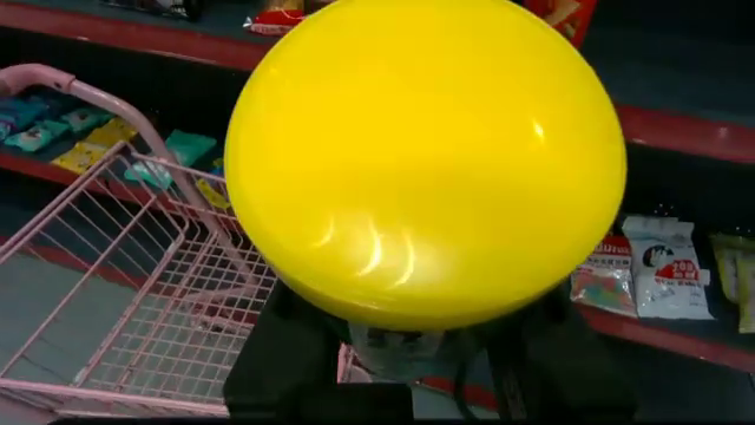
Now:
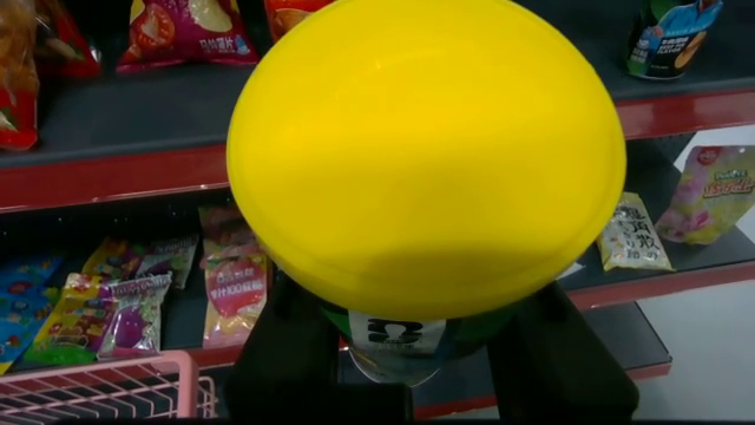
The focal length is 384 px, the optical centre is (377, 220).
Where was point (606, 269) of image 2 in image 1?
[741, 332]
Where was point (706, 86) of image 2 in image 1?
out of view
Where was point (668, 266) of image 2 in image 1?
out of view
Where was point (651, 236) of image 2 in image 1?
out of view
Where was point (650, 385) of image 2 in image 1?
out of view
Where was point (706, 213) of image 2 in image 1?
out of view
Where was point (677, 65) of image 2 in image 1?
out of view
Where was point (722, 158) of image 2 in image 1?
out of view
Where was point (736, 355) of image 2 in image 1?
out of view
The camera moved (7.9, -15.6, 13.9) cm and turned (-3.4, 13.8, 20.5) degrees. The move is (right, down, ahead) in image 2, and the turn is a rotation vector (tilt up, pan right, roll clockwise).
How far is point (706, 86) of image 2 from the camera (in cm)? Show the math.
Same point in image 1: out of view, so can't triangulate
Estimated depth ≈ 38.9 cm
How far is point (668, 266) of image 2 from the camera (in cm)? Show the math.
Same point in image 1: out of view, so can't triangulate
Estimated depth ≈ 73.2 cm
